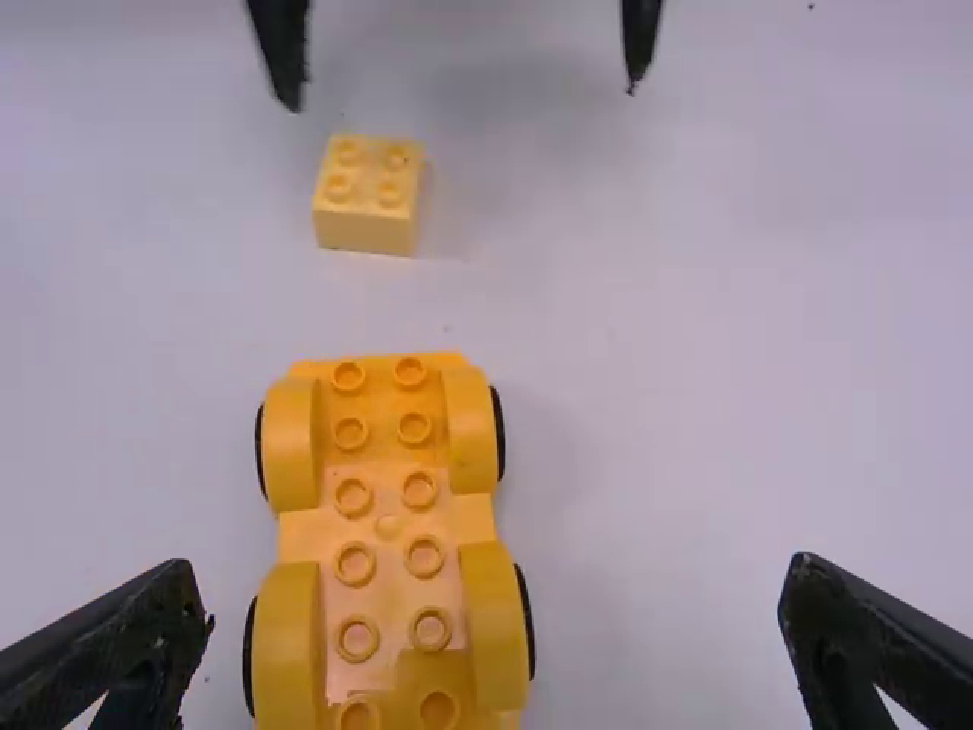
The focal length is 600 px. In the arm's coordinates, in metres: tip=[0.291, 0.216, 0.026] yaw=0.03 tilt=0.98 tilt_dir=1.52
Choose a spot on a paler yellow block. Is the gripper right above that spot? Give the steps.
Paler yellow block: at (367, 196)
Spot straight below the gripper: (474, 622)
Offset right in the picture ≈ -0.035 m
Offset up in the picture ≈ 0.129 m
Picture right, in the arm's axes = (cos(yaw), sin(yaw)) = (cos(0.03), sin(0.03)) = (1.000, 0.030)
Picture up, in the arm's axes = (-sin(yaw), cos(yaw)) = (-0.030, 1.000)
Move = offset right × picture right + offset up × picture up = -0.035 × (1.000, 0.030) + 0.129 × (-0.030, 1.000) = (-0.039, 0.128) m
New position = tip + move = (0.291, 0.216) + (-0.039, 0.128) = (0.252, 0.344) m
Length of the move = √((-0.039)² + 0.128²) = 0.134 m
Lined up (within 0.02 m)? 0.134 ≥ 0.02, so no
